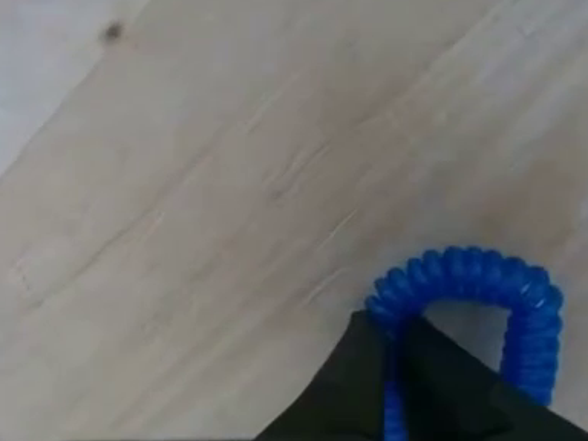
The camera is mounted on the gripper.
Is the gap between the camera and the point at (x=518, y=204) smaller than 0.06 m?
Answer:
no
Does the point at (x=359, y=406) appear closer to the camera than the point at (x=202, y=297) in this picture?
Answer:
yes
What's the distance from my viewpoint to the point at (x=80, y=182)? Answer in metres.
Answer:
0.102 m
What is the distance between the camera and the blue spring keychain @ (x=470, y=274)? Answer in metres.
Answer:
0.089 m
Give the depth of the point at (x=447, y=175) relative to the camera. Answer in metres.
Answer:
0.090 m
